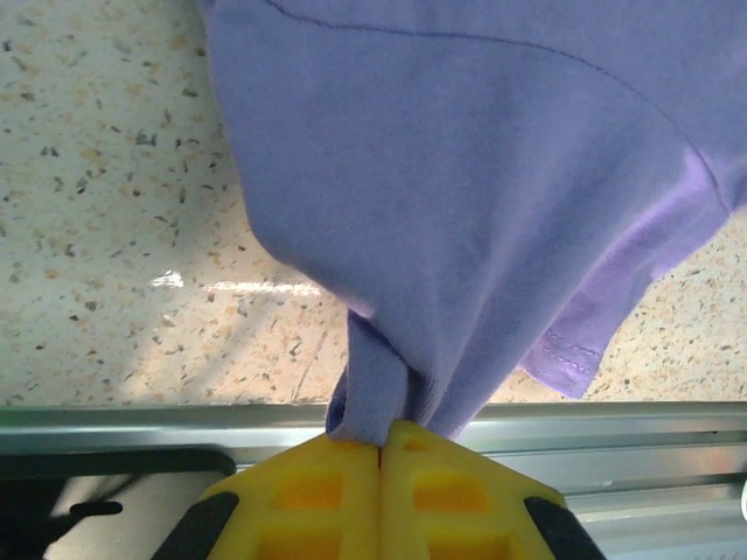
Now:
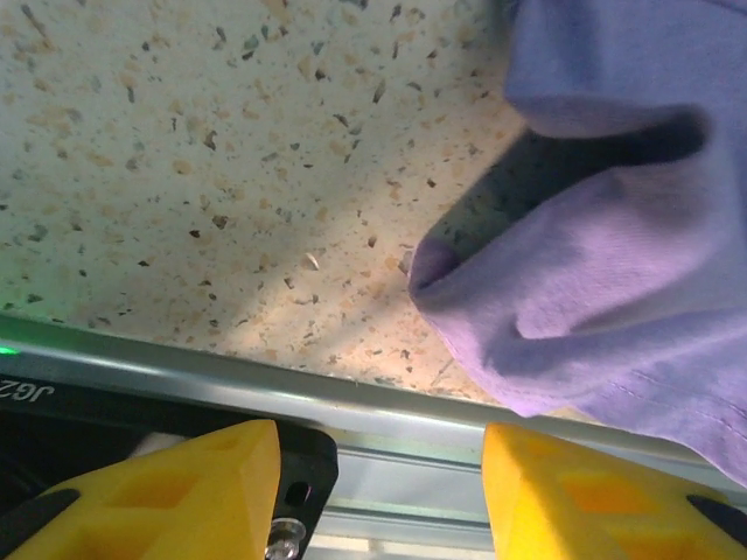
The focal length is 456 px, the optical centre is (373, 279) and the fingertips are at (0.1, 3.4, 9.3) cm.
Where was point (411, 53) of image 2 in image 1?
[197, 166]
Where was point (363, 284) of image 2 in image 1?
[214, 329]
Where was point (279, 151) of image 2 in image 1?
[122, 248]
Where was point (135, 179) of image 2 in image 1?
[19, 287]
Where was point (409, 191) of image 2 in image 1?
[227, 257]
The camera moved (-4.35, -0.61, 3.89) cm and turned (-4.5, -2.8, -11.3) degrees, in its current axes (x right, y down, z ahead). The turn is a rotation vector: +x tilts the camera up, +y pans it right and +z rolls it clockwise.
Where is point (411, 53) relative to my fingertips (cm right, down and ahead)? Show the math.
In image 1: (197, 166)
Lens distortion: small
Corrected for the turn = (197, 166) rotated by (4.5, 2.8, 11.3) degrees = (247, 99)
Parallax in x = 247 - 411 = -164 px
Pixels from centre = 247 - 373 = -126 px
Depth = (focal length * move right - pixels from centre * move ahead) / parallax = (456 * (-4.35) - (-126) * 3.89) / (-164) = (-1983.6 - (-490.14)) / (-164) = -1493.46 / (-164) = 9.1 cm
Right of the camera = (x - centre x) * depth / focal length = (411 - 373) * 9.1 / 456 = 0.8 cm
Down from the camera = (y - centre y) * depth / focal length = (53 - 279) * 9.1 / 456 = -4.5 cm
From the fingertips = (right, down, depth) - fingertips = (0.8, -4.5, 9.1) - (0.1, 3.4, 9.3) = (0.7, -7.9, -0.2) cm
Would the fingertips close on that exact spot? no
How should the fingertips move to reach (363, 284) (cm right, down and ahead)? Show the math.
In image 1: (214, 329)
Lens distortion: small
Corrected for the turn = (214, 329) rotated by (4.5, 2.8, 11.3) degrees = (236, 263)
Parallax in x = 236 - 363 = -127 px
Pixels from centre = 236 - 373 = -137 px
Depth = (focal length * move right - pixels from centre * move ahead) / parallax = (456 * (-4.35) - (-137) * 3.89) / (-127) = (-1983.6 - (-532.93)) / (-127) = -1450.67 / (-127) = 11.4 cm
Right of the camera = (x - centre x) * depth / focal length = (363 - 373) * 11.4 / 456 = -0.2 cm
Down from the camera = (y - centre y) * depth / focal length = (284 - 279) * 11.4 / 456 = 0.1 cm
From the fingertips = (right, down, depth) - fingertips = (-0.2, 0.1, 11.4) - (0.1, 3.4, 9.3) = (-0.3, -3.3, 2.1) cm
Would the fingertips close on that exact spot? no
